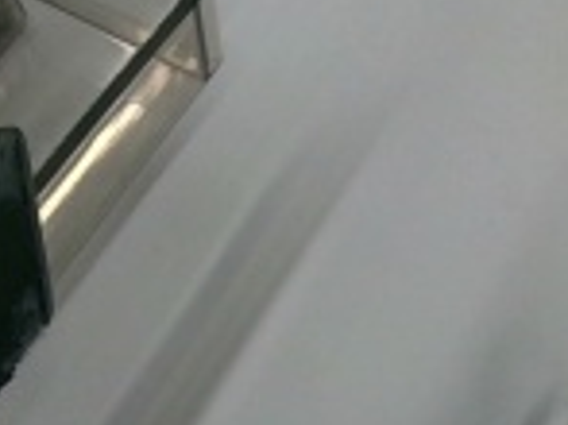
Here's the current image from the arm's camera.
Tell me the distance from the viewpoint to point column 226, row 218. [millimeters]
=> 206 mm.
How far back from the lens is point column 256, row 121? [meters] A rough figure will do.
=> 0.22 m.
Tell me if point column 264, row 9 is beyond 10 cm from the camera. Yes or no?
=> Yes.
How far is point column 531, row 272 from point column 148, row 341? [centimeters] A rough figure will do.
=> 9 cm.
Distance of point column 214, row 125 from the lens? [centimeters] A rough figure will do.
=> 22 cm.
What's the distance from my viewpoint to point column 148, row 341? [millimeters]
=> 193 mm.
